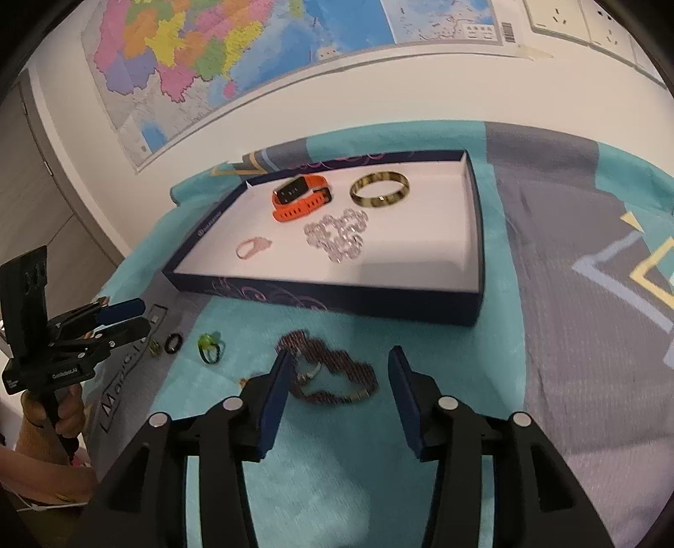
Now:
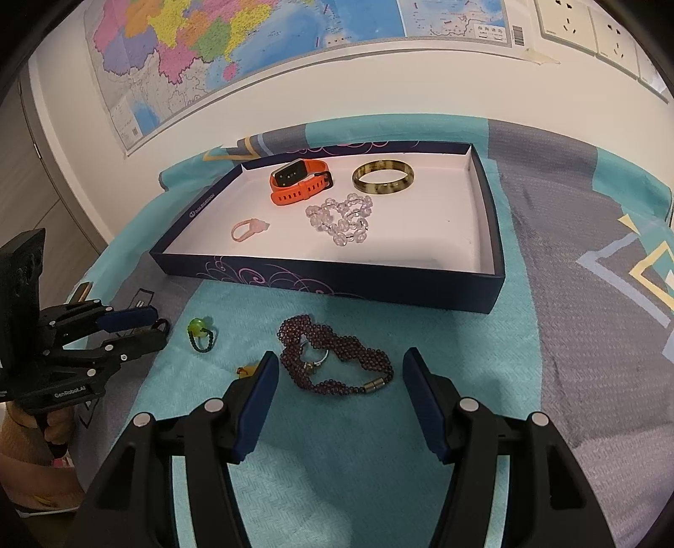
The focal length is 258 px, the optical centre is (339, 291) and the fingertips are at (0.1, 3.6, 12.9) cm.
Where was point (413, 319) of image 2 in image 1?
[401, 333]
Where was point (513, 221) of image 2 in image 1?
[507, 228]
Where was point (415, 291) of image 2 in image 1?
[400, 308]
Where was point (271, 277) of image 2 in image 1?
[271, 295]
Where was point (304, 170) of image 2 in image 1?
[305, 185]
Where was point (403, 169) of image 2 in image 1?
[400, 180]
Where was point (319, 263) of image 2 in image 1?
[312, 283]
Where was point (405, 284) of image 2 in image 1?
[388, 302]
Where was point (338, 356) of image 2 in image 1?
[329, 369]
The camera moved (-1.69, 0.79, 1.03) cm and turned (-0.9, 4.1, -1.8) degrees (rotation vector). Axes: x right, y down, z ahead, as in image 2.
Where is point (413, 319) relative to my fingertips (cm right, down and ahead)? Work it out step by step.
In image 1: (401, 333)
Lens distortion: small
Without the rotation = (401, 333) rotated by (0.9, -4.1, 1.8) degrees = (380, 330)
Shift in x = 380 − 413 = -33 px
Pixels from centre = 380 − 339 = 41 px
Depth = (focal length × move right − pixels from centre × move ahead) / shift = (258 × (-1.69) − 41 × 1.03) / (-33) = (-436.02 − 42.23) / (-33) = -478.25 / (-33) = 14.5 cm
Right of the camera = (x − centre x) × depth / focal length = (413 − 339) × 14.5 / 258 = 4.2 cm
Down from the camera = (y − centre y) × depth / focal length = (319 − 291) × 14.5 / 258 = 1.6 cm
Offset = (right, down, depth) − fingertips = (4.2, 1.6, 14.5) − (0.1, 3.6, 12.9) = (4.1, -2.0, 1.6) cm
Would closing now pinch that exact spot? no
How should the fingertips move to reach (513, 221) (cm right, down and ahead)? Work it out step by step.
In image 1: (507, 228)
Lens distortion: too large to triangulate
Depth by eye ≈ 16.8 cm
Right of the camera ≈ 14.1 cm
Down from the camera ≈ -5.7 cm
Offset = (right, down, depth) − fingertips = (14.1, -5.7, 16.8) − (0.1, 3.6, 12.9) = (14.0, -9.3, 3.9) cm
Would closing now pinch that exact spot? no
